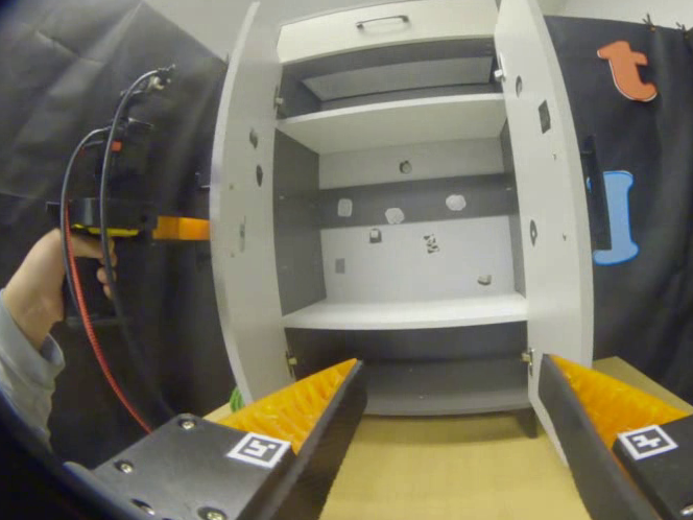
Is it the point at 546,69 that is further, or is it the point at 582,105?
the point at 582,105

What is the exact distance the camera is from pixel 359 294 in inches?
36.00

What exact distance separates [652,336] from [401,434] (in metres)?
0.89

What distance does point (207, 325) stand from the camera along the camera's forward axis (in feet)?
3.59

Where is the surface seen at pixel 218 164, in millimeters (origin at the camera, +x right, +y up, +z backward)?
(-207, 155, -474)

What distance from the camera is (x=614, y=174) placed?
0.70 meters

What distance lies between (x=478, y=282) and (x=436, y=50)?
650 millimetres

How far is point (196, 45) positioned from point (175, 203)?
27.12 inches

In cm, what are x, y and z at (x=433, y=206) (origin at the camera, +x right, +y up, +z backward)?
(22.2, 15.6, -82.5)

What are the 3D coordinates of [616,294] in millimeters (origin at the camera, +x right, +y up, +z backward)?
(793, -149, -763)

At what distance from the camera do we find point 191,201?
41.98 inches

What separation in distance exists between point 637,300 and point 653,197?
381 millimetres

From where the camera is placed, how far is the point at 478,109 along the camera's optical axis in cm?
56.2

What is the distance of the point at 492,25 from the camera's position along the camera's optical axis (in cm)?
47.0

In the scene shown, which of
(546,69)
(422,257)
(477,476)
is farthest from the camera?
(422,257)

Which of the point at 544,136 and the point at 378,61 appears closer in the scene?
the point at 544,136

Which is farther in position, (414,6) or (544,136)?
(414,6)

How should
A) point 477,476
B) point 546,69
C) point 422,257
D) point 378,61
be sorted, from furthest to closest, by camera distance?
point 422,257
point 378,61
point 477,476
point 546,69

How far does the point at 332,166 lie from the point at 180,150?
22.62 inches

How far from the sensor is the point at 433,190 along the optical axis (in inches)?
32.26

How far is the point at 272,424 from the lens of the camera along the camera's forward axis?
108mm

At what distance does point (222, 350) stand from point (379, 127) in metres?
0.99

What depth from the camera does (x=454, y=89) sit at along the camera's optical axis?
752 millimetres
